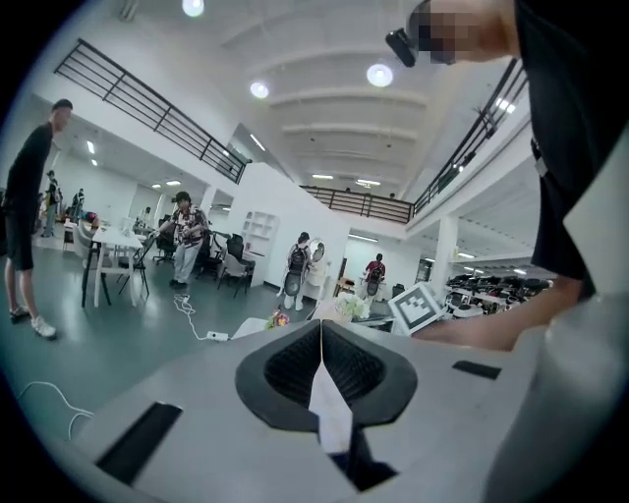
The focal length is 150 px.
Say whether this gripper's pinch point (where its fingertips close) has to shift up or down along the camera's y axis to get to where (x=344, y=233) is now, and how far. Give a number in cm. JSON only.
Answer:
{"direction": "up", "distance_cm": 45.2}

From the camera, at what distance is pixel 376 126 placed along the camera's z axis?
4243 mm

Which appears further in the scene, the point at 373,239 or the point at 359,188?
the point at 359,188

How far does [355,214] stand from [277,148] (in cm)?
464.3

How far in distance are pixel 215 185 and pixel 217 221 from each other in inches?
144.39

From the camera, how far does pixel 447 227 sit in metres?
2.060

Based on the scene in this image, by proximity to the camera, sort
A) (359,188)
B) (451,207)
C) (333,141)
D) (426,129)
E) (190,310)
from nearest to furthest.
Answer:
(190,310) → (451,207) → (426,129) → (333,141) → (359,188)

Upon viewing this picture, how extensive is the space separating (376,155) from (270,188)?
4.894 metres

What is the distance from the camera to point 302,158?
23.691 ft

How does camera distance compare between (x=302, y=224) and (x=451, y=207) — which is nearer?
(x=451, y=207)

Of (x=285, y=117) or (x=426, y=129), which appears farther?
(x=285, y=117)

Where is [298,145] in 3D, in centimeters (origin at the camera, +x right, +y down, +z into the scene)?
(-88.9, -511.8, 636.7)

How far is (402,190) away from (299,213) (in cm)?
575.1

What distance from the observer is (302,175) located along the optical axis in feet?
26.884

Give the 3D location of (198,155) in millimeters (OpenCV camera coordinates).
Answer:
(-3306, -2642, 3063)

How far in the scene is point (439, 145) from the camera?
3200mm

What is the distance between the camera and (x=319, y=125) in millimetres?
4975

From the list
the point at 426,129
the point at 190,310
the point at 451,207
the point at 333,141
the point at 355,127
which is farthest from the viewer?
the point at 333,141

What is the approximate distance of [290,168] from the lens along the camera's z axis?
23.196 feet

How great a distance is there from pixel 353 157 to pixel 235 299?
7.234 m

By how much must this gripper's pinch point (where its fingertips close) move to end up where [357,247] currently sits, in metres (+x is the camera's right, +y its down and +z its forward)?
(1.524, -0.163, 5.331)

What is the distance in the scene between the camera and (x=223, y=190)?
399.2 centimetres

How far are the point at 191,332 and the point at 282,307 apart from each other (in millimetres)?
1732

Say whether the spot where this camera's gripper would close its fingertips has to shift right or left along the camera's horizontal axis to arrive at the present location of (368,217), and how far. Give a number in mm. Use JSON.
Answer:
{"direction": "right", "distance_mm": 1724}

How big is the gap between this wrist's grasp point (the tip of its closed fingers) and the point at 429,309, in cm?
27.5

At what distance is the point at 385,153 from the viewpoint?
5.324 metres

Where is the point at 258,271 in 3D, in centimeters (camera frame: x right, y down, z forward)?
(-144.0, 54.4, 355.3)
